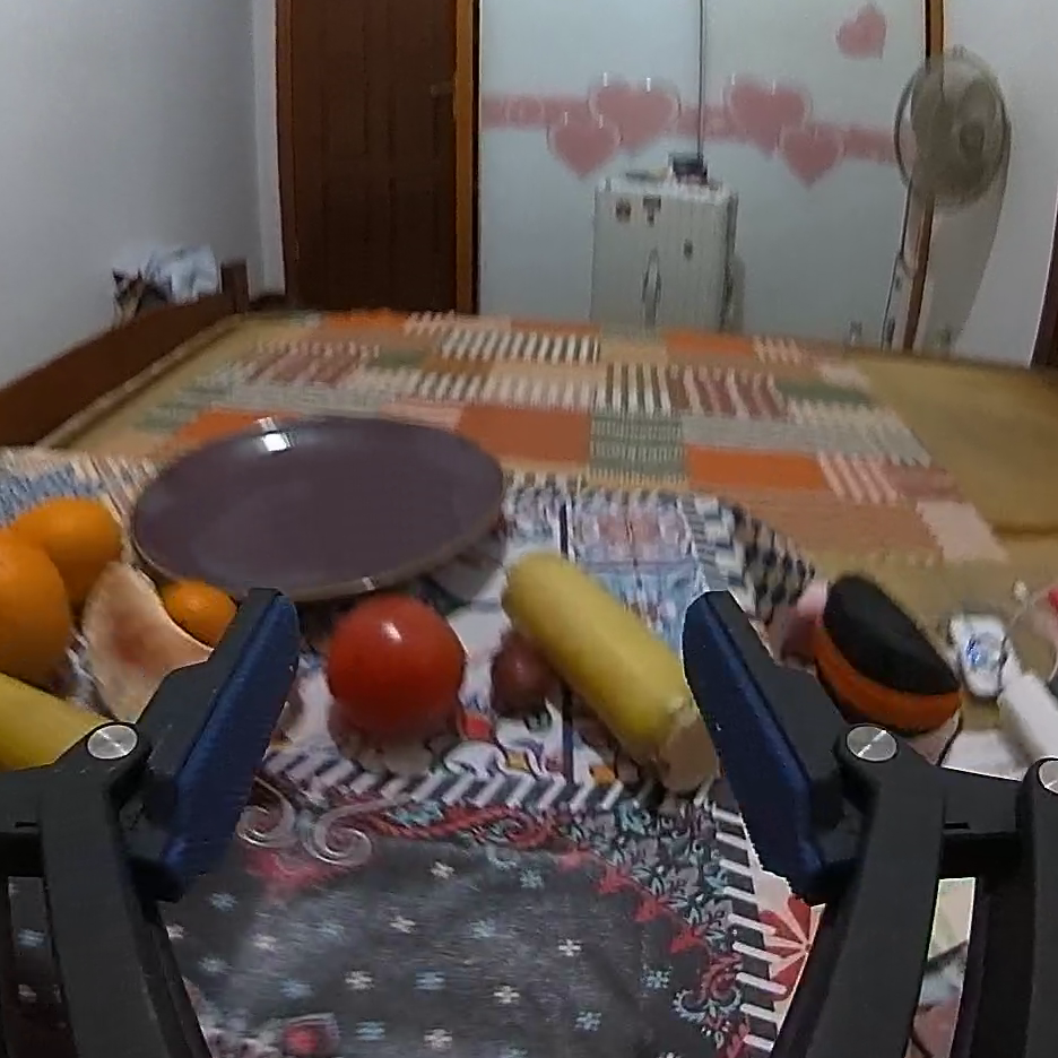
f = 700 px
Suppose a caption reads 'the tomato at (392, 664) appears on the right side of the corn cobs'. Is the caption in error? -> Yes
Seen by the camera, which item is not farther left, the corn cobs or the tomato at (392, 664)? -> The corn cobs
